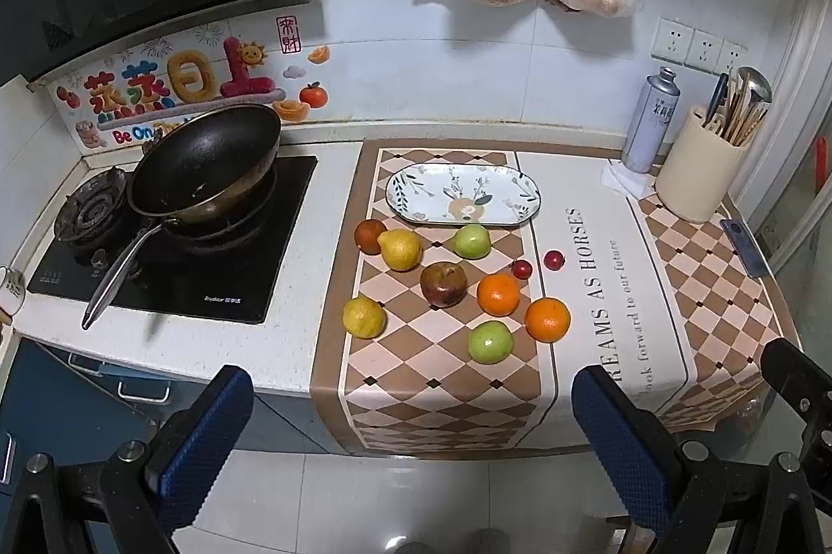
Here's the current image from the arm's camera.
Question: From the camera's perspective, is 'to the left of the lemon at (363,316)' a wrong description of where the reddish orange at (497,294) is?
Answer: yes

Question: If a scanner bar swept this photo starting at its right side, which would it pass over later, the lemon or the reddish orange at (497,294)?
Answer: the lemon

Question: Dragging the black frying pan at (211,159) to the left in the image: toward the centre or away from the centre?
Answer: away from the centre

